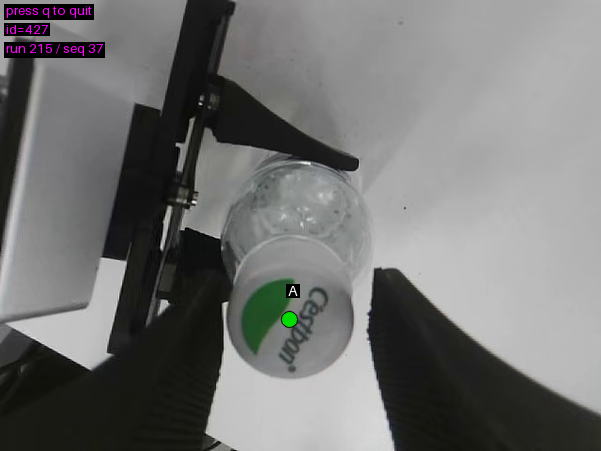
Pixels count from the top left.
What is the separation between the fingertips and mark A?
0.011 m
